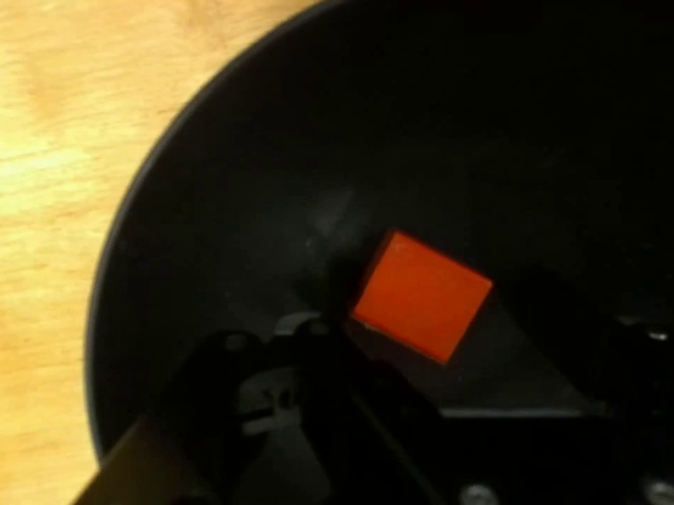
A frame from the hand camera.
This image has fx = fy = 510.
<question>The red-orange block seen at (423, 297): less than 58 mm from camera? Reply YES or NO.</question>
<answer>NO</answer>
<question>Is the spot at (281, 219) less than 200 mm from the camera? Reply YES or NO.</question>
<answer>YES</answer>
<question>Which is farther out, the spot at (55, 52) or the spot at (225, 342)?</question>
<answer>the spot at (55, 52)</answer>
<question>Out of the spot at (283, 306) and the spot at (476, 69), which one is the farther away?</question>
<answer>the spot at (283, 306)</answer>
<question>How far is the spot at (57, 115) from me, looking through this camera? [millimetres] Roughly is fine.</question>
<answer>about 168 mm</answer>
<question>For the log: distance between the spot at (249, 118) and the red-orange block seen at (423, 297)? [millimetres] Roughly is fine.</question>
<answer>about 65 mm</answer>
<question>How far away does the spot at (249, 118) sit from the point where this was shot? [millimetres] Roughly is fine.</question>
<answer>about 111 mm</answer>
